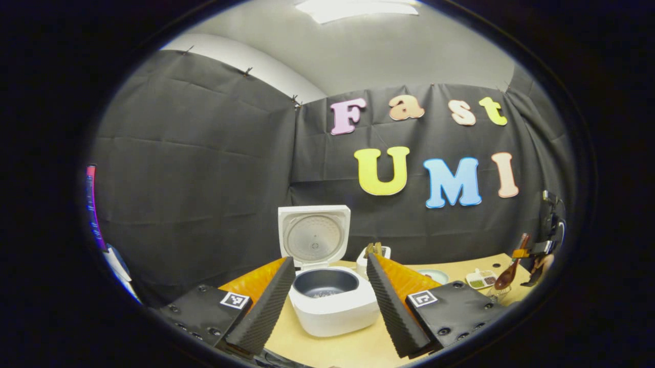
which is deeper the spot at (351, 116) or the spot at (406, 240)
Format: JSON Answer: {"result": "spot at (351, 116)"}
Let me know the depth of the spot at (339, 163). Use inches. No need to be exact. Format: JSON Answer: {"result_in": 45}
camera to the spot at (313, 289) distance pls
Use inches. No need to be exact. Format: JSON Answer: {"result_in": 20}
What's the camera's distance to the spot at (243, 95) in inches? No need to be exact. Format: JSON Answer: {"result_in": 36}
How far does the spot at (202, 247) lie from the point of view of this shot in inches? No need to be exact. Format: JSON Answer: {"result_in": 25}
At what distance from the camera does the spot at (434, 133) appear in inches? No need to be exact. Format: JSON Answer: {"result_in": 32}
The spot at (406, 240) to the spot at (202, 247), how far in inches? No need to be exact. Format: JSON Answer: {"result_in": 45}
